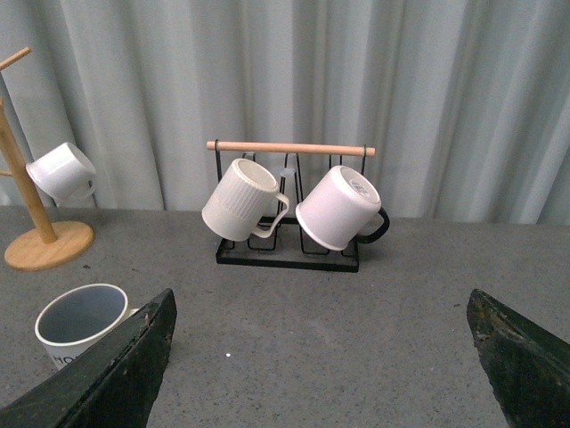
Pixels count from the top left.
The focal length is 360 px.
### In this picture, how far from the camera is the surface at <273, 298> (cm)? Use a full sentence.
The surface at <273, 298> is at a depth of 50.2 cm.

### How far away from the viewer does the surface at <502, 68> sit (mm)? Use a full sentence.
Along the camera's viewing axis, the surface at <502, 68> is 567 mm out.

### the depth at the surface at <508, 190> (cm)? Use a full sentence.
The surface at <508, 190> is at a depth of 68.1 cm.

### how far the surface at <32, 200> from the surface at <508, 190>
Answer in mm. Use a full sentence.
Going straight from the surface at <32, 200> to the surface at <508, 190> covers 844 mm.

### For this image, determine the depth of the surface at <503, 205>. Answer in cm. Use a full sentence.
The range from the camera to the surface at <503, 205> is 69.6 cm.

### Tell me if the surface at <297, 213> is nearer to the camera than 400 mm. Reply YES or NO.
NO.

